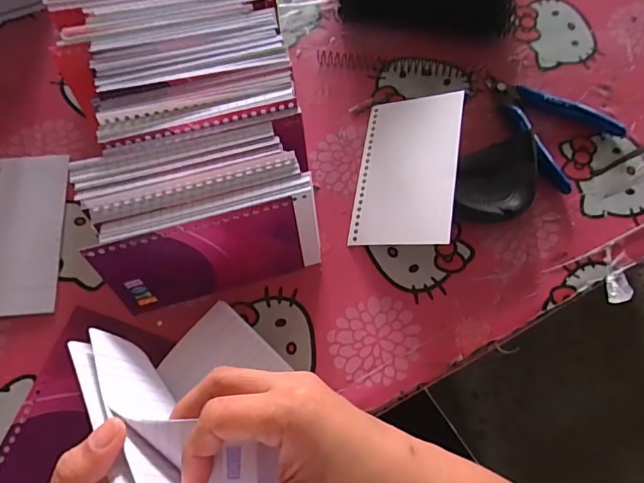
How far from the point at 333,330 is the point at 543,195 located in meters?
0.20

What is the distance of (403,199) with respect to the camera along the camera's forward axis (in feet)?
1.15

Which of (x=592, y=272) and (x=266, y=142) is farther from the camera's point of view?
(x=592, y=272)

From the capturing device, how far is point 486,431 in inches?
42.46

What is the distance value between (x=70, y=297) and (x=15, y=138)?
153 millimetres

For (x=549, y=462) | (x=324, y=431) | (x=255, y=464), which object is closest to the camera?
(x=324, y=431)

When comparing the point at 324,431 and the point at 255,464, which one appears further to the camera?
the point at 255,464

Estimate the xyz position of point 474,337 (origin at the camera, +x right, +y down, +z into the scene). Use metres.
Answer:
(0.113, 0.071, 0.332)

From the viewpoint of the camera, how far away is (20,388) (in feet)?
1.03

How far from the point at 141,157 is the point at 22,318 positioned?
0.15 meters

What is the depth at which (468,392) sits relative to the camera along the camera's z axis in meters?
1.10

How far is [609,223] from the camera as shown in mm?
365

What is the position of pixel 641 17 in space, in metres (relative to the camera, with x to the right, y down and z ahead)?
(0.309, -0.216, 0.438)

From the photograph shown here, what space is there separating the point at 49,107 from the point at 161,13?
0.14m

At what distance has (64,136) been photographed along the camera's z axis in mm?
389

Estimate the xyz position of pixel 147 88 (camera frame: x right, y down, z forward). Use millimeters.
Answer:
(-118, -104, 315)

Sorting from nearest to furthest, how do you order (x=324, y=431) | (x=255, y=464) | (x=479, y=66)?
(x=324, y=431) < (x=255, y=464) < (x=479, y=66)

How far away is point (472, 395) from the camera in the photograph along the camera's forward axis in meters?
1.11

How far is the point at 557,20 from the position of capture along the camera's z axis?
437 mm

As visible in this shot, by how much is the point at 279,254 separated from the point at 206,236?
0.06m

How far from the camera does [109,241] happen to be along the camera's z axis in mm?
277

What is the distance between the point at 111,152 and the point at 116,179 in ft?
0.07

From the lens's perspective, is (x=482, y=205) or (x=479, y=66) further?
(x=479, y=66)
